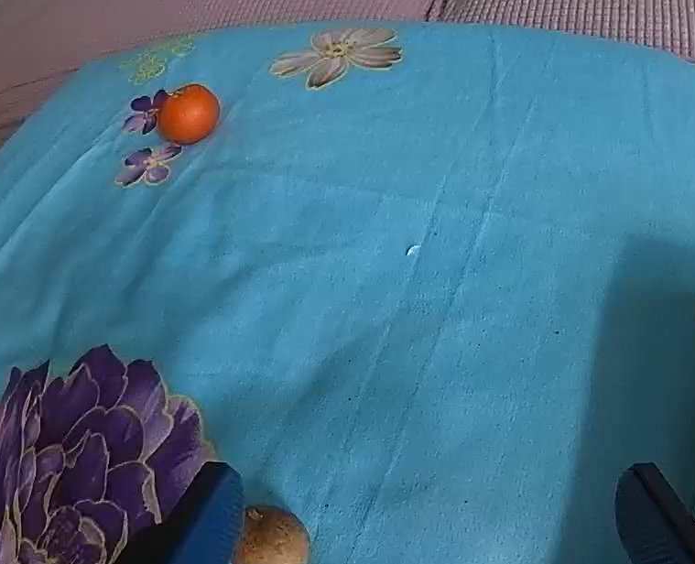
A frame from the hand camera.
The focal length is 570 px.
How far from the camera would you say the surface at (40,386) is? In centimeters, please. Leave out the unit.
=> 23.9
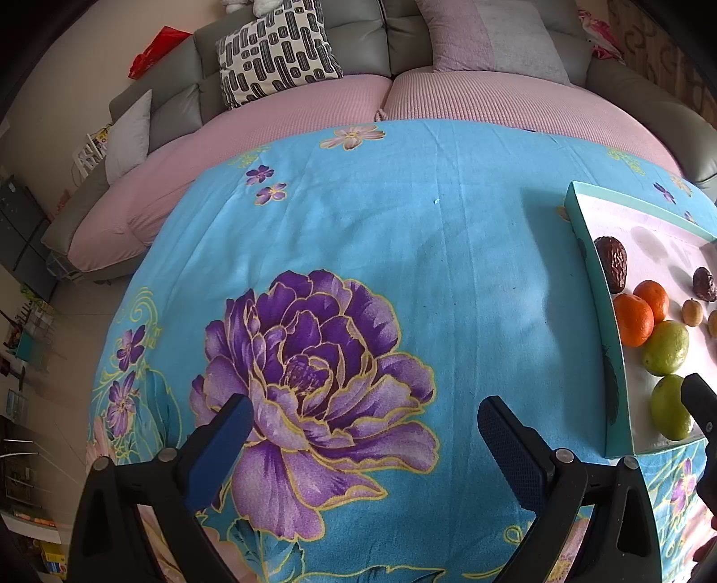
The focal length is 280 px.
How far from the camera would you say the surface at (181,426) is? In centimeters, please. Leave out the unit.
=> 17.2
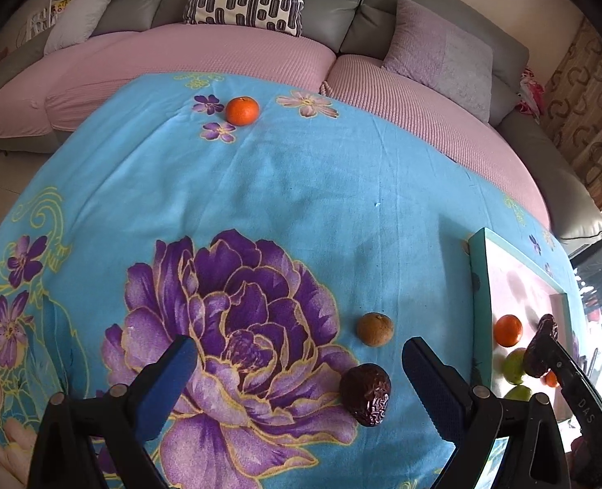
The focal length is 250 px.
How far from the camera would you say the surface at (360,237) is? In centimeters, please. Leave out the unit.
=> 22.5
